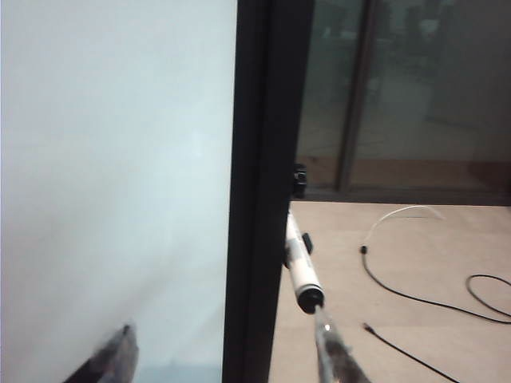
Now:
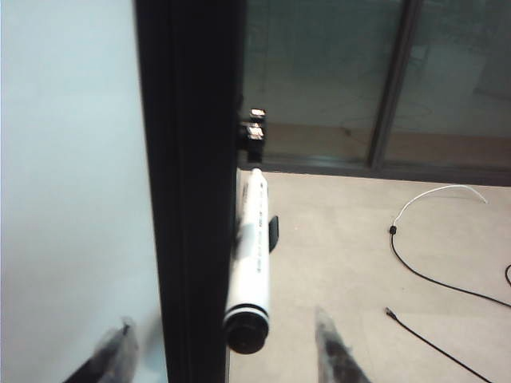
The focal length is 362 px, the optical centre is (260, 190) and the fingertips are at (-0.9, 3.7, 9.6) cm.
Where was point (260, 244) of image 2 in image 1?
[303, 250]
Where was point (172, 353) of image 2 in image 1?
[229, 342]
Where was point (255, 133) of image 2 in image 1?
[301, 179]
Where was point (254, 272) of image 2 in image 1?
[307, 267]
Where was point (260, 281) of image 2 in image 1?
[312, 272]
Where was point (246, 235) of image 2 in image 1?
[293, 246]
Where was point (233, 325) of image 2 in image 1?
[304, 296]
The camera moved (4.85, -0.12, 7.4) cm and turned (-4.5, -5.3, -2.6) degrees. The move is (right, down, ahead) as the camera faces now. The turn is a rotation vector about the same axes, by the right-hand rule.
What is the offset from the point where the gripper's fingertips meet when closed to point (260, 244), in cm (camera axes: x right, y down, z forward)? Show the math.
Match in image 1: (303, 250)
Lens distortion: small
Corrected for the turn = (303, 250) rotated by (4.5, 5.3, 2.6) degrees = (335, 224)
Parallax in x = 335 - 260 = 75 px
Pixels from centre = 335 - 260 = 75 px
Depth = (focal length * move right - pixels from centre * move ahead) / parallax = (362 * 4.85 - 75 * 7.4) / 75 = (1755.7 - 555) / 75 = 1200.7 / 75 = 16.0 cm
Right of the camera = (x - centre x) * depth / focal length = (260 - 260) * 16.0 / 362 = 0.0 cm
Down from the camera = (y - centre y) * depth / focal length = (244 - 190) * 16.0 / 362 = 2.4 cm
Offset = (right, down, depth) - fingertips = (0.0, 2.4, 16.0) - (-0.9, 3.7, 9.6) = (0.9, -1.3, 6.4) cm
If I closed now, would that point be between the fingertips? no
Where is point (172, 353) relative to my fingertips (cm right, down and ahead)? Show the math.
Match in image 1: (229, 342)
Lens distortion: small
Corrected for the turn = (229, 342) rotated by (4.5, 5.3, 2.6) degrees = (257, 308)
Parallax in x = 257 - 172 = 85 px
Pixels from centre = 257 - 260 = -3 px
Depth = (focal length * move right - pixels from centre * move ahead) / parallax = (362 * 4.85 - (-3) * 7.4) / 85 = (1755.7 - (-22.2)) / 85 = 1777.9 / 85 = 20.9 cm
Right of the camera = (x - centre x) * depth / focal length = (172 - 260) * 20.9 / 362 = -5.1 cm
Down from the camera = (y - centre y) * depth / focal length = (353 - 190) * 20.9 / 362 = 9.4 cm
Offset = (right, down, depth) - fingertips = (-5.1, 9.4, 20.9) - (-0.9, 3.7, 9.6) = (-4.2, 5.7, 11.3) cm
If I closed now, would that point be between the fingertips? no
